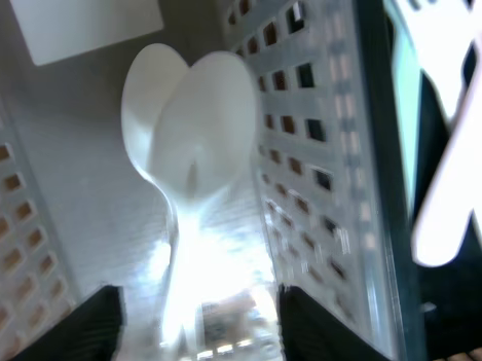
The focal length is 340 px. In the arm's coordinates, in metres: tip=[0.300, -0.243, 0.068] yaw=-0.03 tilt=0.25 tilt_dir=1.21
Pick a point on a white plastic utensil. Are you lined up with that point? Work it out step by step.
White plastic utensil: at (459, 186)
Going straight down, the gripper lands at: (183, 222)
Offset right in the image ≈ 0.136 m
Offset up in the image ≈ 0.018 m
Image right, in the arm's axes = (cos(yaw), sin(yaw)) = (cos(-0.03), sin(-0.03)) = (1.000, -0.030)
Image up, in the arm's axes = (-sin(yaw), cos(yaw)) = (0.030, 1.000)
Move = offset right * image right + offset up * image up = 0.136 * (1.000, -0.030) + 0.018 * (0.030, 1.000) = (0.137, 0.014) m
New position = tip + move = (0.300, -0.243) + (0.137, 0.014) = (0.437, -0.229) m
Length of the move = sqrt(0.137^2 + 0.014^2) = 0.138 m
Lined up (within 0.02 m)? 0.138 >= 0.02, so no
